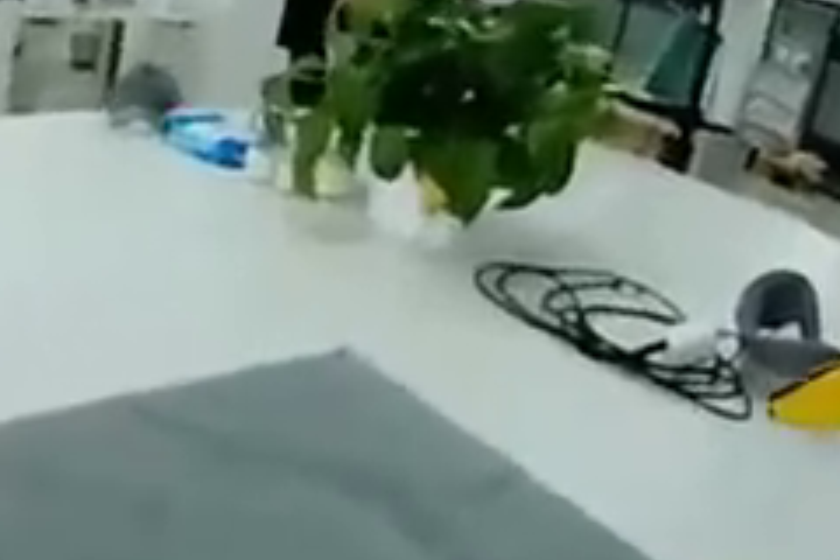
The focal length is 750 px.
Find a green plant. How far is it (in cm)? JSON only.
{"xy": [442, 85], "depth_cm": 73.0}
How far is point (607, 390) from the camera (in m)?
0.611
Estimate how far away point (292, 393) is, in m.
0.509
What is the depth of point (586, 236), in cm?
102.3
